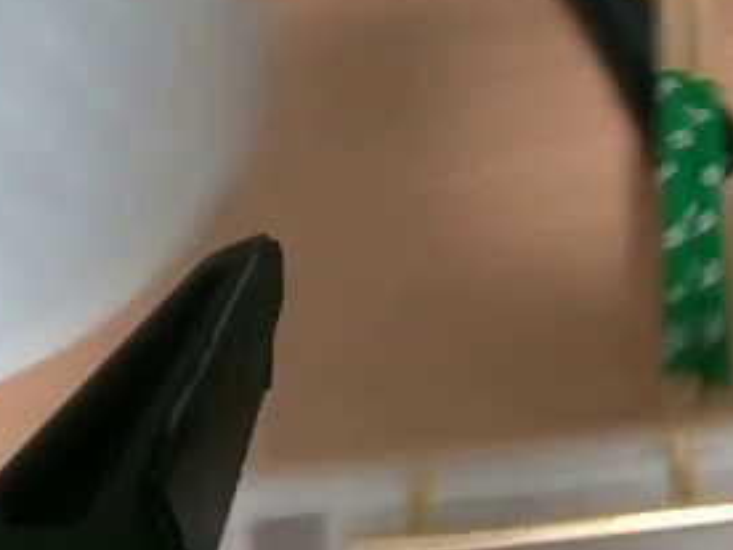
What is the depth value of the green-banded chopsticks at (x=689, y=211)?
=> 18.7 cm
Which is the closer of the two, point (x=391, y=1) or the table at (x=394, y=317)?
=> the table at (x=394, y=317)
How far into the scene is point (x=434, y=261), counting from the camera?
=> 21.0 cm
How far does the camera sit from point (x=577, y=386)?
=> 18.9 cm
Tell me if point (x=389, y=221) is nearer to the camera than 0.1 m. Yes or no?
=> no
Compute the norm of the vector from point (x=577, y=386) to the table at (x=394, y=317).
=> 4.6 cm
